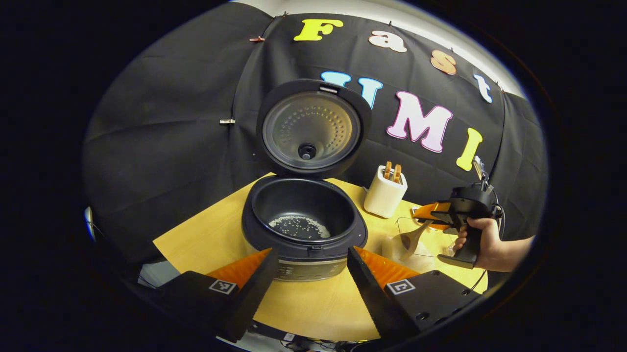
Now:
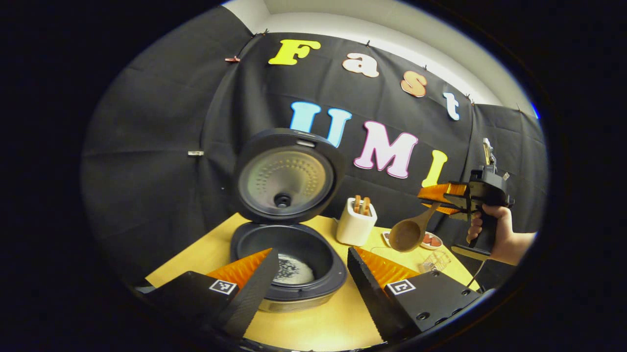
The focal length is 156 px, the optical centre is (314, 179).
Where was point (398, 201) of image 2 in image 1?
[430, 176]
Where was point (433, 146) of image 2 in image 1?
[468, 124]
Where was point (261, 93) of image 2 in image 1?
[290, 65]
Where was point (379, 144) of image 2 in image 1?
[413, 114]
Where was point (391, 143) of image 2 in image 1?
[424, 114]
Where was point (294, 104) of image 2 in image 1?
[323, 74]
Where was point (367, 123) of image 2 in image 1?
[400, 93]
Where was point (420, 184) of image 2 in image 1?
[454, 161]
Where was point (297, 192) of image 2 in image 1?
[322, 143]
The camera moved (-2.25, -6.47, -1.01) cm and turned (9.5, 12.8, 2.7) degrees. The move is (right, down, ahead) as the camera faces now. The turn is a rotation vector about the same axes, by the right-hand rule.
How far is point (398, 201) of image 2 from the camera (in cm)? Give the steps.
Match in image 1: (430, 176)
Lens distortion: too large to triangulate
Depth ≈ 84.1 cm
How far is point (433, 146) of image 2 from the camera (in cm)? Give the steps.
Match in image 1: (468, 124)
Lens distortion: too large to triangulate
Depth ≈ 75.9 cm
